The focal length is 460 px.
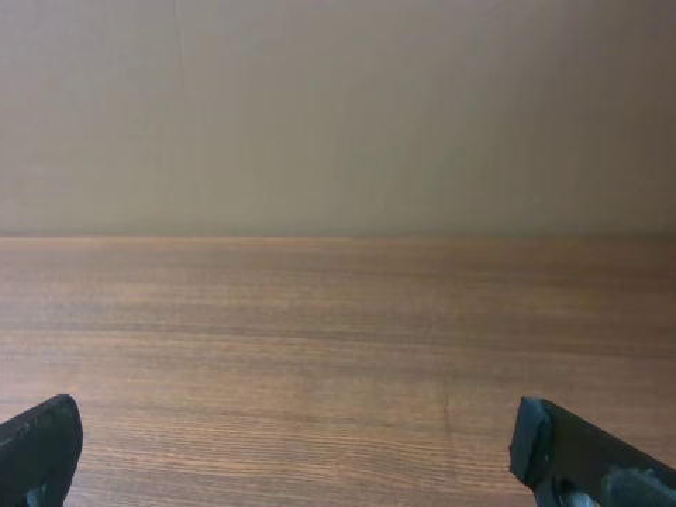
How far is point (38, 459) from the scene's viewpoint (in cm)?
7.5

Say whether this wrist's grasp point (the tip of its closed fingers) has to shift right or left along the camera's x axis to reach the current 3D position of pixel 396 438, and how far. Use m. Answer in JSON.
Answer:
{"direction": "right", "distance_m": 0.048}

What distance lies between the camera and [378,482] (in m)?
0.291

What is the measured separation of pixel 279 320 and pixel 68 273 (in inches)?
11.45

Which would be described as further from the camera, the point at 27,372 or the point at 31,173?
the point at 31,173

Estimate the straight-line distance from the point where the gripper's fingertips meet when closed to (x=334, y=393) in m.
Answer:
0.277

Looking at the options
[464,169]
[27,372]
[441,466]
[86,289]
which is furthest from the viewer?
[464,169]

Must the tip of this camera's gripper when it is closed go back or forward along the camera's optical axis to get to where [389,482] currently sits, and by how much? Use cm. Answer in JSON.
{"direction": "forward", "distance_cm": 19.6}

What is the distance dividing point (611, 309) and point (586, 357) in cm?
9.4

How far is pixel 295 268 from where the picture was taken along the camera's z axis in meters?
0.548

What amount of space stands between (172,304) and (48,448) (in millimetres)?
416

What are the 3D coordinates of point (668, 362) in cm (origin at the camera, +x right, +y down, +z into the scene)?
(27.1, 9.0, 39.5)

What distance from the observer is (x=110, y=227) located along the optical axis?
0.645 meters

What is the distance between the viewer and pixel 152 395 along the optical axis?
35.7 centimetres

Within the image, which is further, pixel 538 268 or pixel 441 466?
pixel 538 268

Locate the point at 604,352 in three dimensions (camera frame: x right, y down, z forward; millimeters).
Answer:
(228, 85, 407)

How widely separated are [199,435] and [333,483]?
0.338ft

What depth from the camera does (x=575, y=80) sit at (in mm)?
540

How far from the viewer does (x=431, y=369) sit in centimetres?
38.7

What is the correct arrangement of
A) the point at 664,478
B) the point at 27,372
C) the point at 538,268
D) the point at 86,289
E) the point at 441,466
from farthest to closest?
the point at 538,268 > the point at 86,289 > the point at 27,372 > the point at 441,466 > the point at 664,478

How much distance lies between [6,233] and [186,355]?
46.4 cm

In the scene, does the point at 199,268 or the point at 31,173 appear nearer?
the point at 199,268

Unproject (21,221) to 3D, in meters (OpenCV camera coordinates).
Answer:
(-0.473, -0.047, 0.646)

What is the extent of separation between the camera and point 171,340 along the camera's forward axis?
16.61 inches

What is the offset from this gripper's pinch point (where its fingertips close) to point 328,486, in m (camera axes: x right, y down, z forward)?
(0.001, 0.113, 0.193)

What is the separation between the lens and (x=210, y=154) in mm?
590

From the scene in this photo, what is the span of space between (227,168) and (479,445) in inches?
17.53
